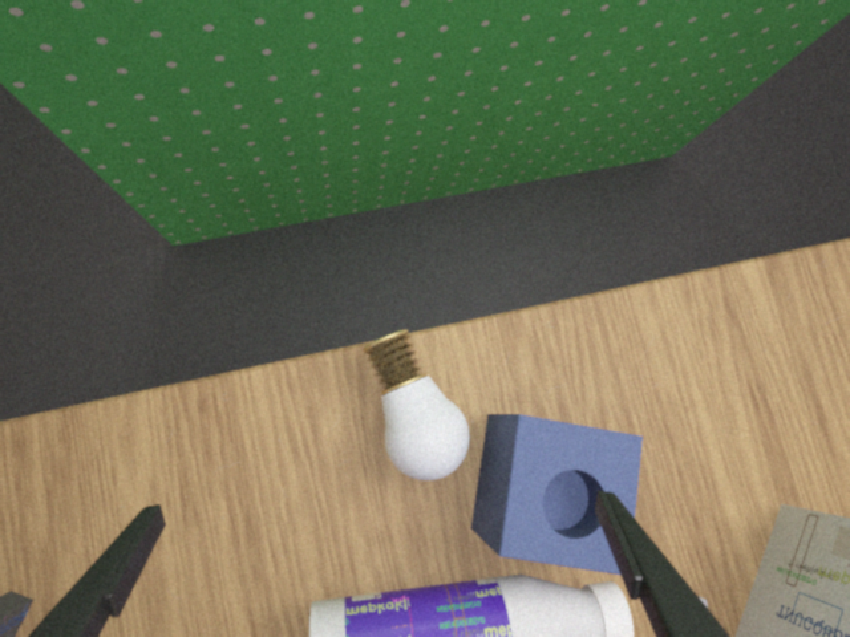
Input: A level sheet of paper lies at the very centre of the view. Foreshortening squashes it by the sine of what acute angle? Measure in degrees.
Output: 78
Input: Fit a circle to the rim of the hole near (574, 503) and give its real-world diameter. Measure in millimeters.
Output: 29
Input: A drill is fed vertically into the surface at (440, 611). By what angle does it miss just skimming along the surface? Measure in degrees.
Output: 41
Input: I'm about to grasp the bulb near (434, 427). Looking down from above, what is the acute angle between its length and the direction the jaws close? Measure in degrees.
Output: 68
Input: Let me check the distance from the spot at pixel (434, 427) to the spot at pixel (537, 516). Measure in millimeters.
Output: 59
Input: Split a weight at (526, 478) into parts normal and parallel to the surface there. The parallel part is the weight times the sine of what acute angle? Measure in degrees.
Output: 0
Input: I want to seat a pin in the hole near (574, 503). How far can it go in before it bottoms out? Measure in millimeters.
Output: 20
